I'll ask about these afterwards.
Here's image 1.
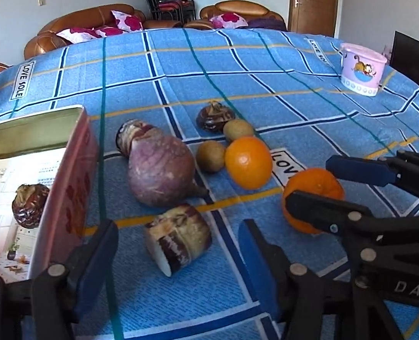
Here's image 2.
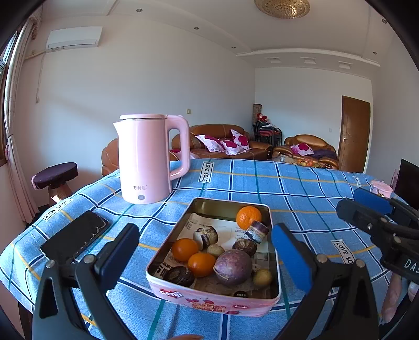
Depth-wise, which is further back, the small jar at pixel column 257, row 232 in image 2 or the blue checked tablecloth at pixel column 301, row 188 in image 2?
The blue checked tablecloth.
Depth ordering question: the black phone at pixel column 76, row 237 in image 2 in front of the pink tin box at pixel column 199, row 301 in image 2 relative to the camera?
No.
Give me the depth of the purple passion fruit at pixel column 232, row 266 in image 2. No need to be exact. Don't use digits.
Sixteen centimetres.
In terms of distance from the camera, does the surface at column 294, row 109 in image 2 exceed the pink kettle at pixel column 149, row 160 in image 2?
Yes.
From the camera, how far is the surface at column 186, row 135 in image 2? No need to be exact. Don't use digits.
Thirty-nine centimetres.
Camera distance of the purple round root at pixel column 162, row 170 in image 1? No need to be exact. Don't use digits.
Thirteen centimetres.
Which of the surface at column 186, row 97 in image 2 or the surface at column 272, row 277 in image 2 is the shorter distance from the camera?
The surface at column 272, row 277 in image 2.
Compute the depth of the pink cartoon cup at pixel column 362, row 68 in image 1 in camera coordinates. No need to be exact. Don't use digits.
Thirty-four centimetres.
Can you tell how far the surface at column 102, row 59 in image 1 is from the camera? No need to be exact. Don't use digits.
Thirty-three centimetres.
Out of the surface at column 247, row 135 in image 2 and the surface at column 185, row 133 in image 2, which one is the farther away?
The surface at column 247, row 135 in image 2.
